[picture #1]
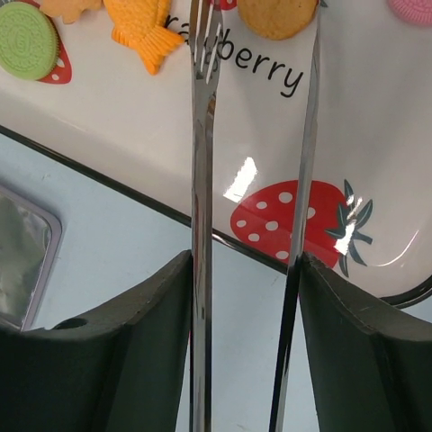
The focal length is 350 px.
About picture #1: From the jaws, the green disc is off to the left as seen in the photo.
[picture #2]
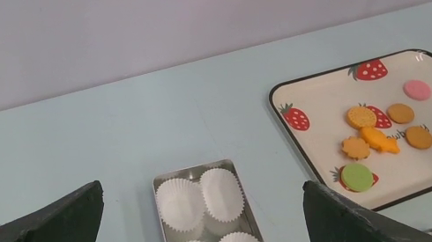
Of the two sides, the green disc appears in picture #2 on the right.
